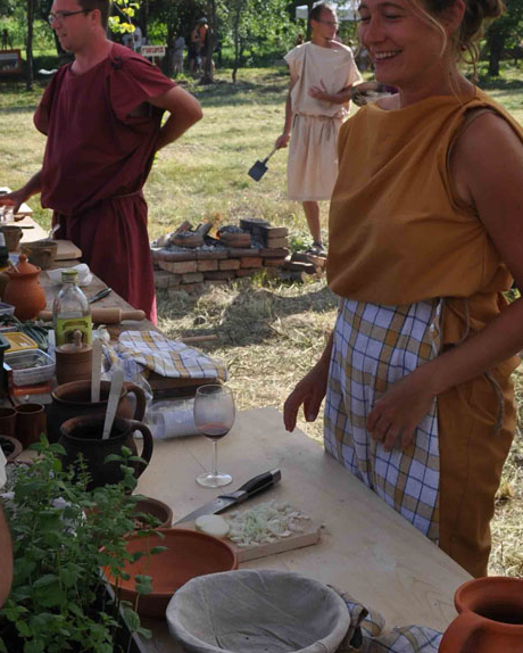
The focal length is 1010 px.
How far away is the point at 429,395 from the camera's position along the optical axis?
7.15ft

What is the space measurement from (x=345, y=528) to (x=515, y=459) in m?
2.97

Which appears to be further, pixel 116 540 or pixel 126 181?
pixel 126 181

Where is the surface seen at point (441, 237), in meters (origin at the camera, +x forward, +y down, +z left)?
(2.17, -0.19, -0.38)

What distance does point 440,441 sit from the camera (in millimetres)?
2244

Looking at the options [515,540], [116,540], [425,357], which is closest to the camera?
[116,540]

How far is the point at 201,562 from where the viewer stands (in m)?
1.74

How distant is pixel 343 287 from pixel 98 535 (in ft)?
3.75

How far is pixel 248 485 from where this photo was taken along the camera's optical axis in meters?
2.10

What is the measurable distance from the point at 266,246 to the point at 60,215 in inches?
127

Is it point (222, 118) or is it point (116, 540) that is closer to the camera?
point (116, 540)

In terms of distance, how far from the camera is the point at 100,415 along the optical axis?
2064 millimetres

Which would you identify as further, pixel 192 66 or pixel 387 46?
pixel 192 66

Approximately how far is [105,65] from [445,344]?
2756 mm

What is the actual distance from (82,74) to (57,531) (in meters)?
3.55

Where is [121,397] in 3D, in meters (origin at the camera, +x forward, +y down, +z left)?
(2.19, 0.16, 0.31)

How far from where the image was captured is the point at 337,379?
2446 millimetres

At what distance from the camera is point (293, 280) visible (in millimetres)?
7794

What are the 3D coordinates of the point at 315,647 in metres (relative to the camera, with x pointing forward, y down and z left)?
(1.33, 0.43, -0.07)

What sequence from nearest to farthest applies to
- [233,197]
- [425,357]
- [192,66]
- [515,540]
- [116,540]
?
1. [116,540]
2. [425,357]
3. [515,540]
4. [233,197]
5. [192,66]

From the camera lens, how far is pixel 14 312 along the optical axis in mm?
3335

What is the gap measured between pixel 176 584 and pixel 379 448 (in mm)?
751

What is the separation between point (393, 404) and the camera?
2.21m
